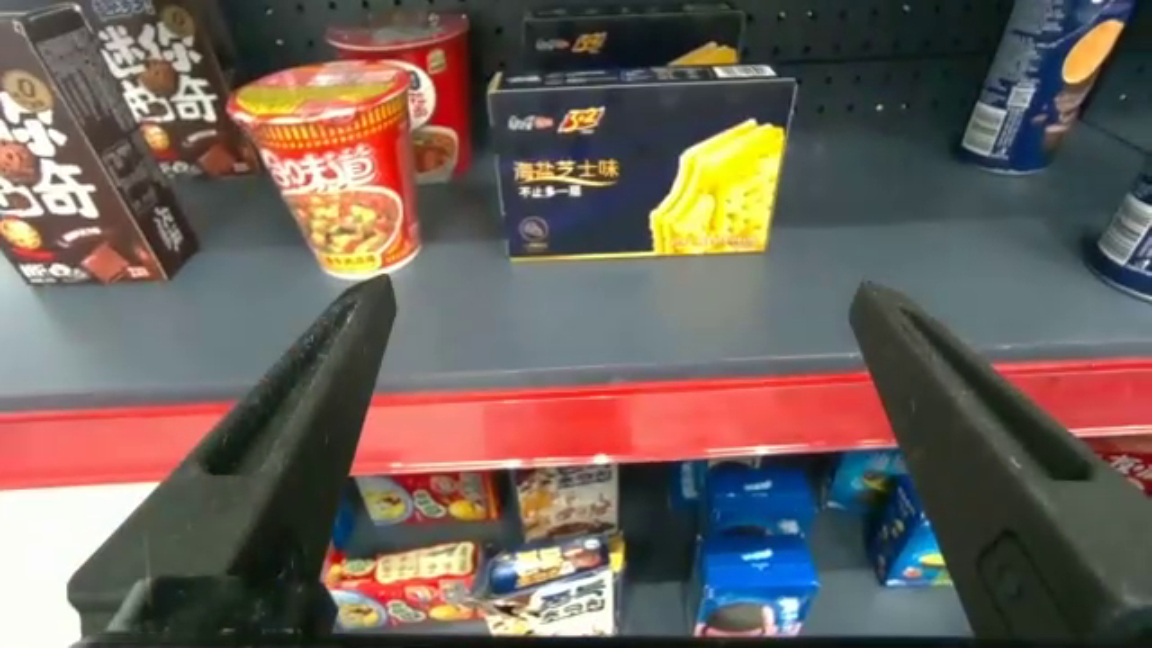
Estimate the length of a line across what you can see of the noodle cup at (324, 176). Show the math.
Physical size ≈ 11.8 cm
Endpoints: (316, 64), (331, 274)
Apparent size = √((331 − 316)² + (274 − 64)²) = 211 px
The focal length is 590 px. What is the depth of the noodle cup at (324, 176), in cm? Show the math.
Depth = focal length × physical size ÷ apparent size = 590 × 11.8 ÷ 211 = 33.0 cm
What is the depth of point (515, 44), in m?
0.462
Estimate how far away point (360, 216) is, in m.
0.326
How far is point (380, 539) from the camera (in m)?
0.590
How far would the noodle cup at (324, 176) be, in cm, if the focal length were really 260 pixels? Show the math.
Depth = focal length × physical size ÷ apparent size = 260 × 11.8 ÷ 211 = 14.5 cm
